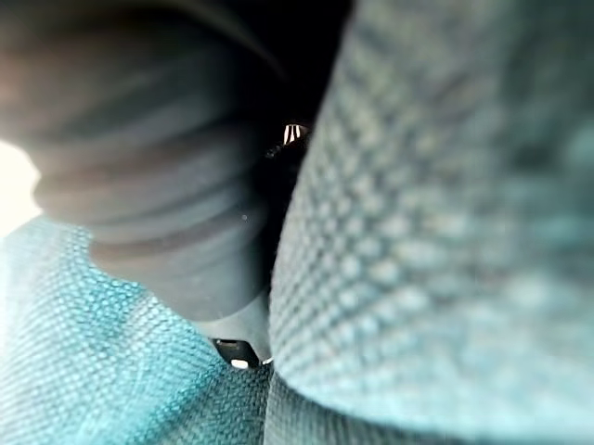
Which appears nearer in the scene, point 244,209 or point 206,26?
point 206,26

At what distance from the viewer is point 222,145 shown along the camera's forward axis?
0.069m

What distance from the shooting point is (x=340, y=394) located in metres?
0.071

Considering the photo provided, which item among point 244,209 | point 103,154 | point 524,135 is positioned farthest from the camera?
point 244,209

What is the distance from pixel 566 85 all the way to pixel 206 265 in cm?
8.4

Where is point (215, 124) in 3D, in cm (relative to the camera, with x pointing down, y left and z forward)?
(-2.5, 1.7, 6.5)

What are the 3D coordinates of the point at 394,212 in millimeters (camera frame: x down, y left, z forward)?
(-4, -19, 51)

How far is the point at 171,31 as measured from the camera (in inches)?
1.85

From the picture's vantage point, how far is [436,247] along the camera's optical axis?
4.6 centimetres

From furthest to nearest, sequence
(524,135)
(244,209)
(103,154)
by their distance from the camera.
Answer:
(244,209) > (103,154) > (524,135)

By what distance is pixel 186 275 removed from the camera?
87 mm

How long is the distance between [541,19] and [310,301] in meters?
0.064

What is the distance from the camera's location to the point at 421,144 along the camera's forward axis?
1.77 inches

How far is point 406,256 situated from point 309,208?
0.025m

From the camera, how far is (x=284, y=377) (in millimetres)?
91

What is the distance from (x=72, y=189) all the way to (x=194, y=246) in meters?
0.031

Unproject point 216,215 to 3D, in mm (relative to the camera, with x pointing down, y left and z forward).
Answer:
(-5, 21, 80)

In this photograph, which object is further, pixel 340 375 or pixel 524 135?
pixel 340 375

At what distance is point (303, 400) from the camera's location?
0.279 feet

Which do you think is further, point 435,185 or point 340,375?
point 340,375

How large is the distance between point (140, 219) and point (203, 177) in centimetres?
2.0

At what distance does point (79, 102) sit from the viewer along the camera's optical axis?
0.168 feet

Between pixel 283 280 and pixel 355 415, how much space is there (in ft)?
0.123
